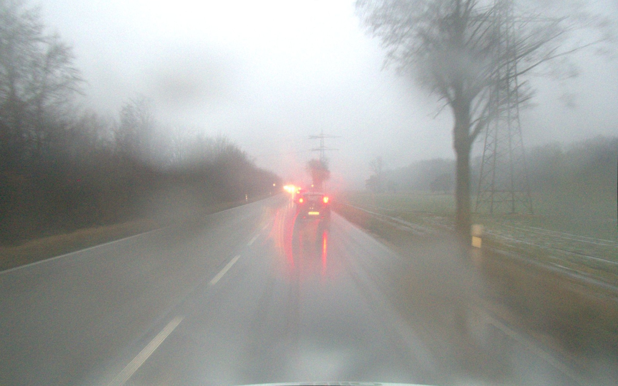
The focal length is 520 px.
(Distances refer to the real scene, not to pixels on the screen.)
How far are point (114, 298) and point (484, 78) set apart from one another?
13535mm

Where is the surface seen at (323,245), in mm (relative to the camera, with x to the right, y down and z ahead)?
(404, 2424, 23648)

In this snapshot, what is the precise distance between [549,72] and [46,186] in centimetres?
2014

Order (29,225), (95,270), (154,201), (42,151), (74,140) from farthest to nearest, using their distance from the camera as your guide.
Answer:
(154,201) > (74,140) > (42,151) > (29,225) > (95,270)

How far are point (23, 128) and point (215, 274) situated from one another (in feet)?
50.2

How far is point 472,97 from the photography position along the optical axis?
1693 cm

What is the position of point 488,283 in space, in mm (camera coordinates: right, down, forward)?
(2973, 1528, 8867)

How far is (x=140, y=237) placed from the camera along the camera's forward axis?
1695cm

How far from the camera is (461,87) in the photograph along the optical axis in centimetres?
1706

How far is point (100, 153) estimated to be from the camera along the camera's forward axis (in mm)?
30227

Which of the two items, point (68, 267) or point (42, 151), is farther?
point (42, 151)

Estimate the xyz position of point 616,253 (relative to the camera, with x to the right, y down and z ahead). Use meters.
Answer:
(14.16, 2.86, 24.33)

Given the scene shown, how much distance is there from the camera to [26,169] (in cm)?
2033

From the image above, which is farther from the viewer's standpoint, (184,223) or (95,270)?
(184,223)

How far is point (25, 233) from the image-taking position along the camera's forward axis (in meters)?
19.6

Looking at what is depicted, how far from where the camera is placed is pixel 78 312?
21.4ft

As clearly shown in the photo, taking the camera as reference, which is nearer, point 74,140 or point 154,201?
point 74,140

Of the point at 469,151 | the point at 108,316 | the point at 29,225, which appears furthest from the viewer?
the point at 29,225

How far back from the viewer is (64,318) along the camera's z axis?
6221 mm

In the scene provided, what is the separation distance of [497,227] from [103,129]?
84.2 feet

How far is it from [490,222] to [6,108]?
19.2 metres

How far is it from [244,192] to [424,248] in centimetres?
4707

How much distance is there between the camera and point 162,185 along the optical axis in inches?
1447
